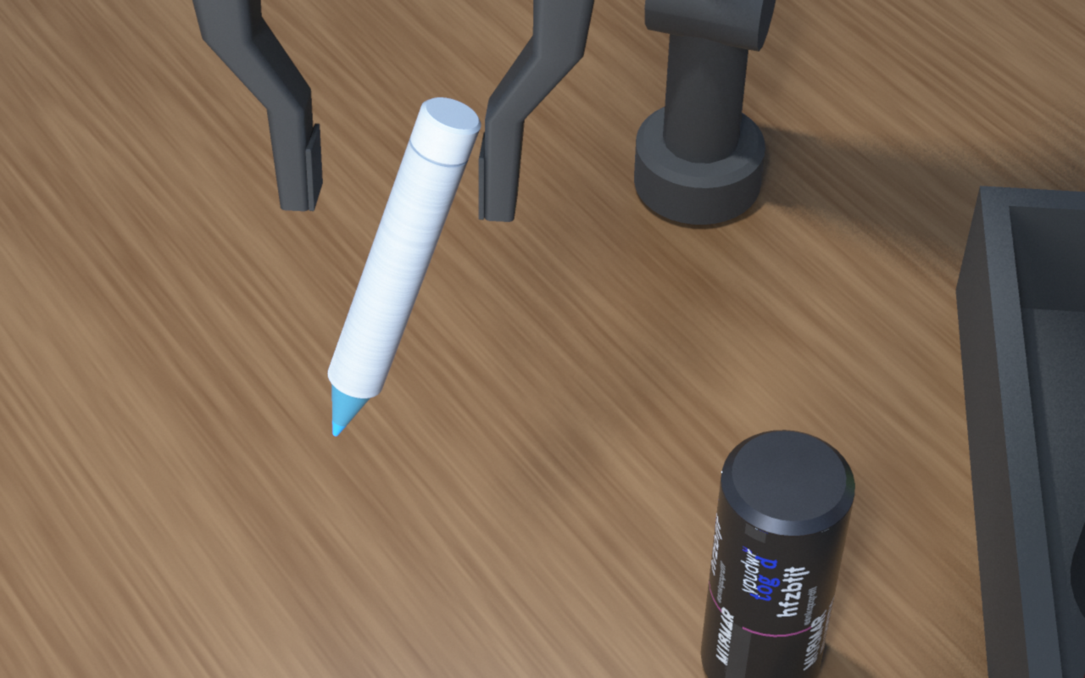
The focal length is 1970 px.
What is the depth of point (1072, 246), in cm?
98.0
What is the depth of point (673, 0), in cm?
96.1
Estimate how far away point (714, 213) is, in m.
1.05
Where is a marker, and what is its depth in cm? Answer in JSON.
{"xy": [401, 253], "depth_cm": 52.8}
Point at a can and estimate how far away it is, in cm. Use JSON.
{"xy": [776, 556], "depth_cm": 77.2}
